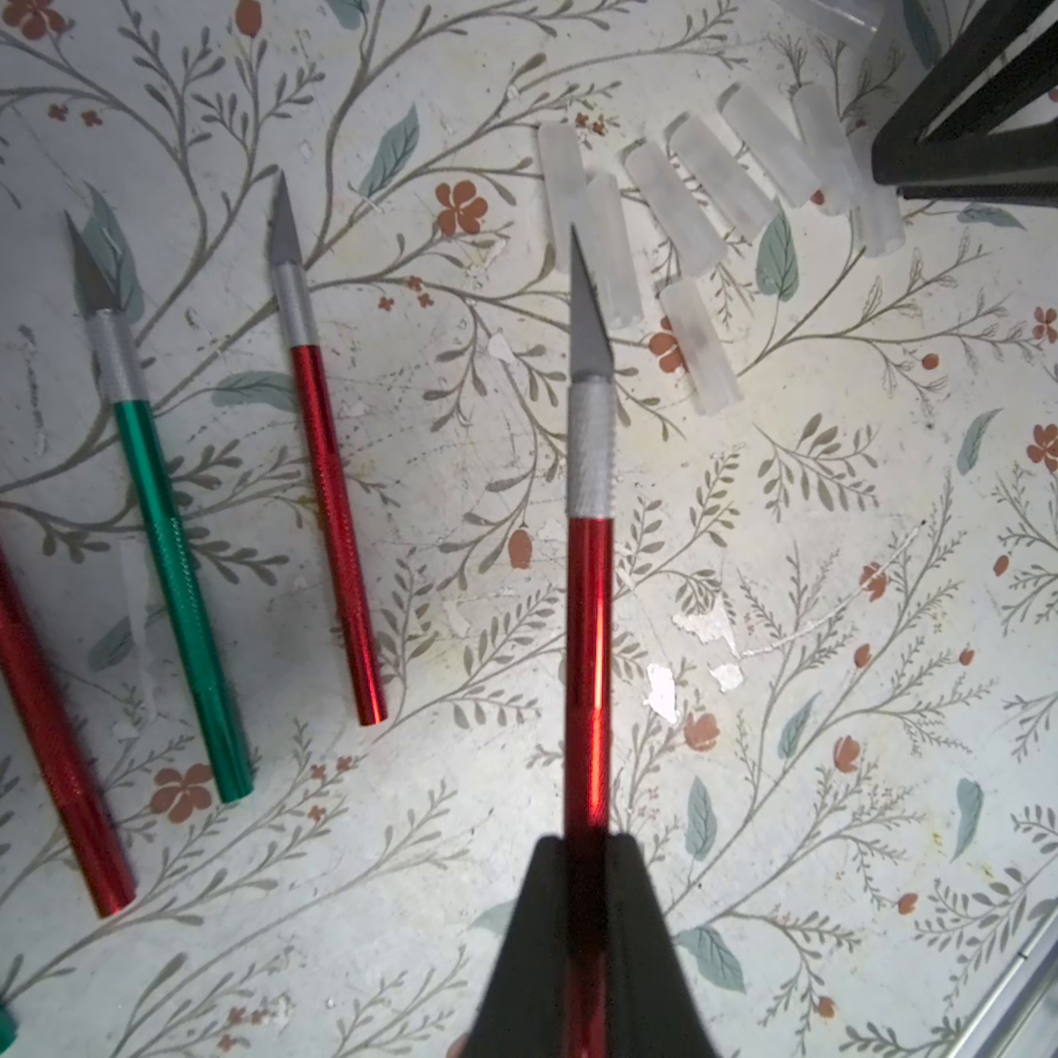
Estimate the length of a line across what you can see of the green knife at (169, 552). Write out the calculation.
Actual size ≈ 13.5 cm
Edges: (80, 235), (238, 799)
Size in the image = √((238 - 80)² + (799 - 235)²) = 586 px
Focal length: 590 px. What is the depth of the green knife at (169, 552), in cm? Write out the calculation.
Distance = focal length × actual size / size in the image = 590 × 13.5 / 586 = 13.6 cm
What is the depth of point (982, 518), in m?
0.226
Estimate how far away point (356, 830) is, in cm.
15.9
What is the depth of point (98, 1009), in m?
0.141
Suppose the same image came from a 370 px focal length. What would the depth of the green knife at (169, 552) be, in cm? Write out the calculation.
Distance = focal length × actual size / size in the image = 370 × 13.5 / 586 = 8.5 cm
